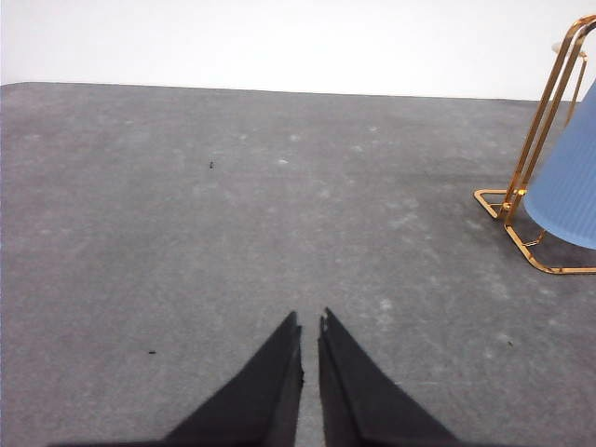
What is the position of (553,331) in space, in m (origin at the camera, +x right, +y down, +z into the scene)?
(0.161, 0.072, 0.282)

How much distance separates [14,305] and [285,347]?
25.0 cm

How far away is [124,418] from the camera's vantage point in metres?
0.21

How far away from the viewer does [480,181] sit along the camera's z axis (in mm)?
463

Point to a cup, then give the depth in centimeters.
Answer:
(570,191), 29.6 centimeters

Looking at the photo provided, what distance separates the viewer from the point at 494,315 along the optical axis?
291mm

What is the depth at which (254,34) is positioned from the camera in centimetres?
64.5

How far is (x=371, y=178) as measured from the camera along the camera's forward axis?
0.45 m

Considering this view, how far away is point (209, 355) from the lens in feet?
0.81

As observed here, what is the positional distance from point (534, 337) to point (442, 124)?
0.40 metres

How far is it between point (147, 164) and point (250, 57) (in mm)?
302

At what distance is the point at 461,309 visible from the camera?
0.29 metres

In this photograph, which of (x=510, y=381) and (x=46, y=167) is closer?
(x=510, y=381)

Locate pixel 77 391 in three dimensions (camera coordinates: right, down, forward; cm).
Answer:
(-12.2, 8.9, 22.3)

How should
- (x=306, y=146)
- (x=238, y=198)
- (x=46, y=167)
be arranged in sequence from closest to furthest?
1. (x=238, y=198)
2. (x=46, y=167)
3. (x=306, y=146)

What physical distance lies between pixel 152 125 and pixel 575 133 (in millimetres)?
459

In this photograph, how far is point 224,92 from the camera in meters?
0.67

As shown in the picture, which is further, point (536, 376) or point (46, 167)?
point (46, 167)
